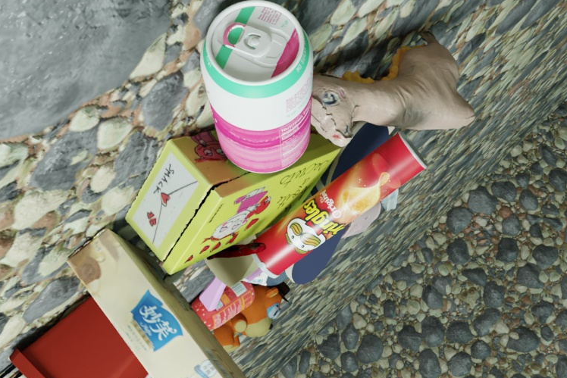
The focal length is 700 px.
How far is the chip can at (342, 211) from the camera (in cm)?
77.8
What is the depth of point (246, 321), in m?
1.268
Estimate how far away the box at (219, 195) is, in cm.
74.2
